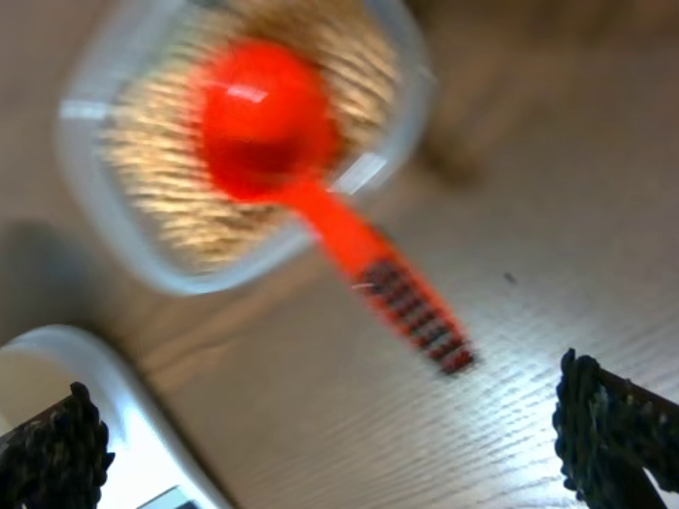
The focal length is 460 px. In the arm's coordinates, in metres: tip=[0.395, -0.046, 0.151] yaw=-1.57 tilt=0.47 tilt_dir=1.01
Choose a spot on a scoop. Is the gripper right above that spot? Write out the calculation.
Scoop: pixel (276, 135)
Where the gripper would land: (402, 311)
Gap right in the image ≈ -0.063 m
Gap up in the image ≈ 0.066 m
Image right, in the arm's axes = (cos(yaw), sin(yaw)) = (cos(-1.57), sin(-1.57)) = (0.001, -1.000)
Image up, in the arm's axes = (-sin(yaw), cos(yaw)) = (1.000, 0.001)
Move = gap right × image right + gap up × image up = -0.063 × (0.001, -1.000) + 0.066 × (1.000, 0.001) = (0.066, 0.063) m
Goal = tip + move = (0.395, -0.046) + (0.066, 0.063) = (0.461, 0.017) m
Length of the move = √(0.066² + 0.063²) = 0.091 m
Lined up (within 0.02 m)? 0.091 ≥ 0.02, so no
